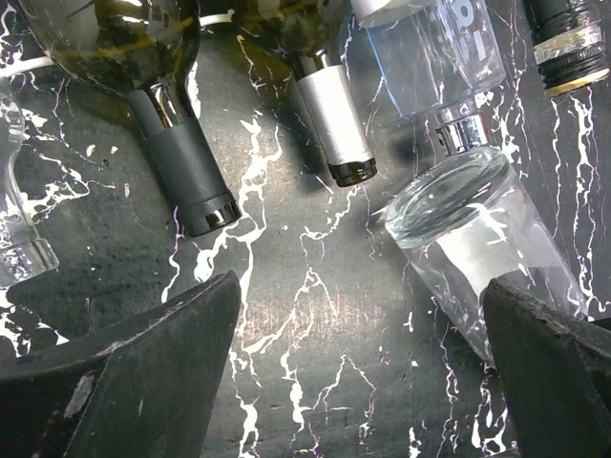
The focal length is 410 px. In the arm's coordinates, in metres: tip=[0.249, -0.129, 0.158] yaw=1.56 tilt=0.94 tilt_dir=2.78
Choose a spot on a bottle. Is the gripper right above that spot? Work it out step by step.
Bottle: at (120, 43)
Going straight down, the gripper lands at: (268, 255)
Error right in the picture ~ -0.081 m
Error up in the picture ~ 0.102 m
Picture right, in the arm's axes = (cos(yaw), sin(yaw)) = (cos(1.56), sin(1.56)) = (0.011, 1.000)
Picture up, in the arm's axes = (-sin(yaw), cos(yaw)) = (-1.000, 0.011)
Move = error right * picture right + error up * picture up = -0.081 * (0.011, 1.000) + 0.102 * (-1.000, 0.011) = (-0.103, -0.080) m
Target = tip + move = (0.249, -0.129) + (-0.103, -0.080) = (0.146, -0.209) m
Length of the move = sqrt((-0.103)**2 + (-0.080)**2) = 0.130 m
Lined up (within 0.02 m)? 0.130 >= 0.02, so no
